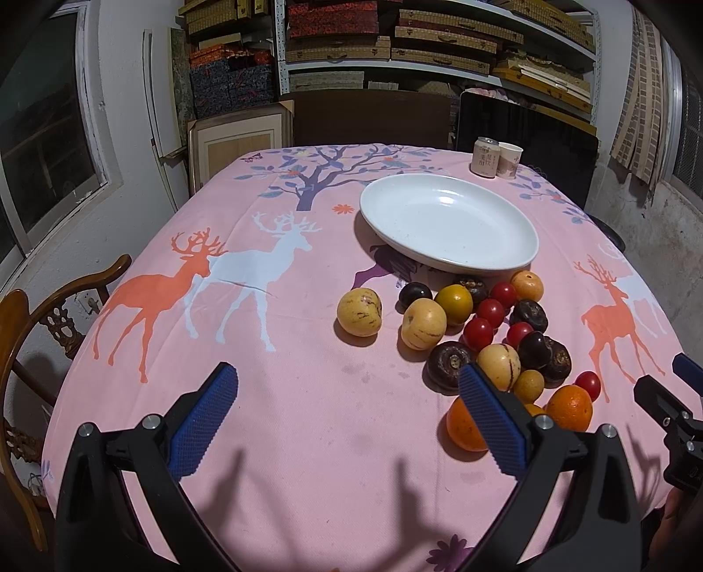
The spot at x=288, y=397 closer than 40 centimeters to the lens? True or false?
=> True.
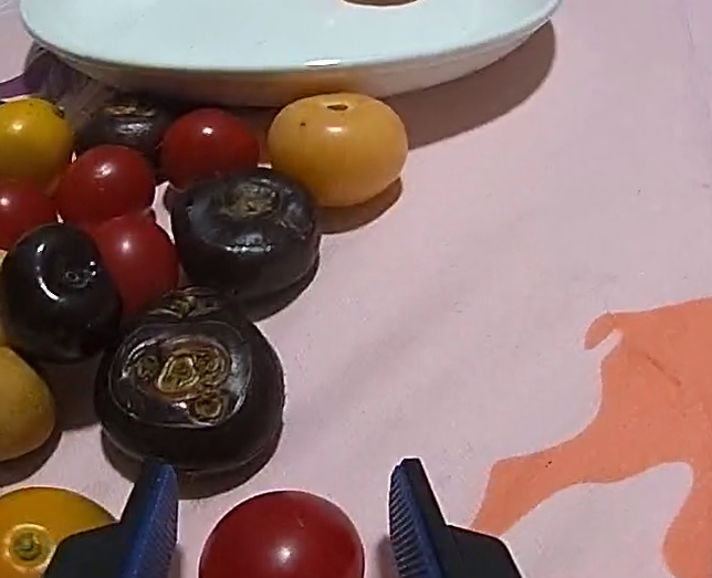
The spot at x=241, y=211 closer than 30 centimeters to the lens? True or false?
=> True.
